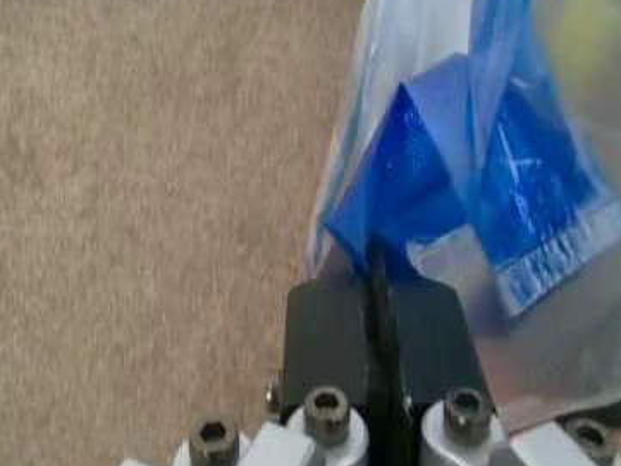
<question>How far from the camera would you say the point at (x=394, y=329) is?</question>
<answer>About 106 mm</answer>
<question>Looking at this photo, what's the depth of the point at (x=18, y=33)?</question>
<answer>About 485 mm</answer>
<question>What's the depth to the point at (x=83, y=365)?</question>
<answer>About 389 mm</answer>
